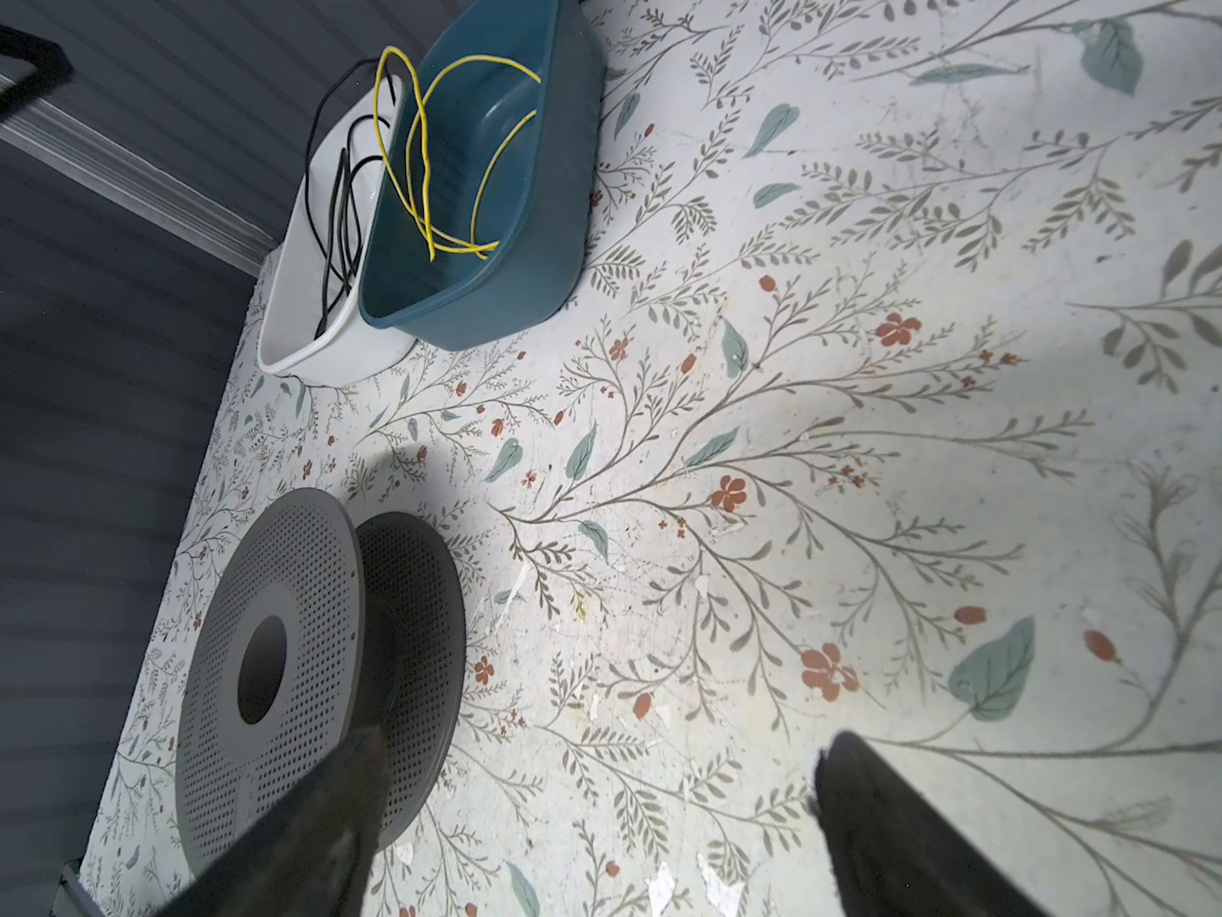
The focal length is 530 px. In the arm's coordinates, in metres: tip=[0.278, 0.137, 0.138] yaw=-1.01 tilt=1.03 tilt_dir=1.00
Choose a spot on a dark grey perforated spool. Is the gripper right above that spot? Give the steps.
Dark grey perforated spool: at (268, 653)
Going straight down, the gripper lands at: (805, 736)
Gap right in the picture: about -0.294 m
Gap up in the picture: about 0.041 m
Picture right, in the arm's axes = (cos(yaw), sin(yaw)) = (cos(-1.01), sin(-1.01)) = (0.532, -0.847)
Picture up, in the arm's axes = (-sin(yaw), cos(yaw)) = (0.847, 0.532)
Move = gap right * picture right + gap up * picture up = -0.294 * (0.532, -0.847) + 0.041 * (0.847, 0.532) = (-0.122, 0.271) m
Target = tip + move = (0.278, 0.137) + (-0.122, 0.271) = (0.156, 0.408) m
Length of the move = sqrt((-0.122)^2 + 0.271^2) = 0.297 m
Lined up (within 0.02 m)? 0.297 >= 0.02, so no
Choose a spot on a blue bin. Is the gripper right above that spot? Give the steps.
Blue bin: at (498, 311)
Going straight down, the gripper lands at: (805, 736)
Gap right in the picture: about -0.134 m
Gap up in the picture: about 0.214 m
Picture right, in the arm's axes = (cos(yaw), sin(yaw)) = (cos(-1.01), sin(-1.01)) = (0.532, -0.847)
Picture up, in the arm's axes = (-sin(yaw), cos(yaw)) = (0.847, 0.532)
Move = gap right * picture right + gap up * picture up = -0.134 * (0.532, -0.847) + 0.214 * (0.847, 0.532) = (0.110, 0.227) m
Target = tip + move = (0.278, 0.137) + (0.110, 0.227) = (0.388, 0.364) m
Length of the move = sqrt(0.110^2 + 0.227^2) = 0.252 m
Lined up (within 0.02 m)? 0.252 >= 0.02, so no
